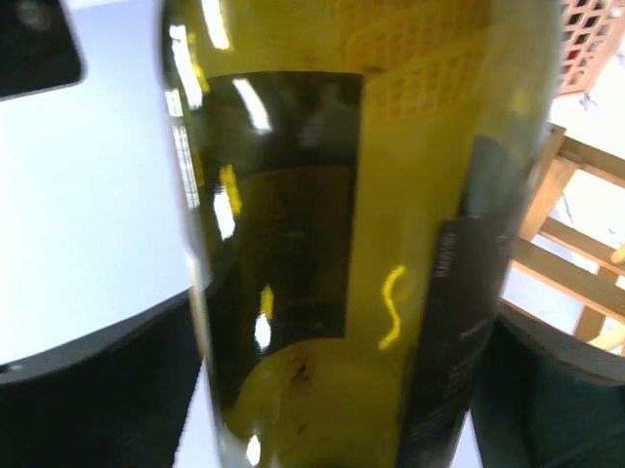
**Question:** What lateral correction lines the TCP up with the bottle @ (373, 265) in cm?
**Answer:** 1.1 cm to the right

**Question:** I'd like the distance from the camera to the bottle @ (373, 265).
a: 7.6 cm
b: 15.8 cm
**Answer:** a

